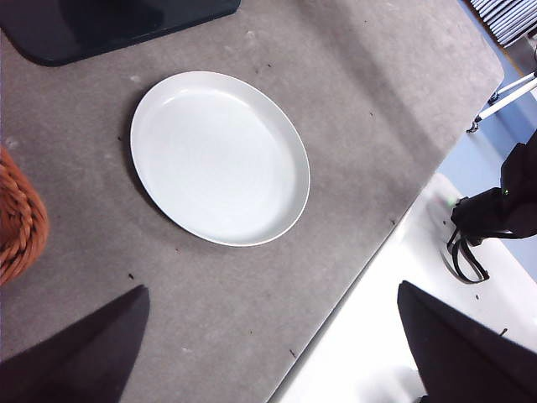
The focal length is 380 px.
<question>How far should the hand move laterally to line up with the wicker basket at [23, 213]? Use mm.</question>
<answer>left: 150 mm</answer>
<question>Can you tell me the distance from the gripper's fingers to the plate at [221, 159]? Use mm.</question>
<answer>275 mm</answer>
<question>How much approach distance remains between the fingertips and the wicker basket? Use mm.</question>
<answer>105 mm</answer>
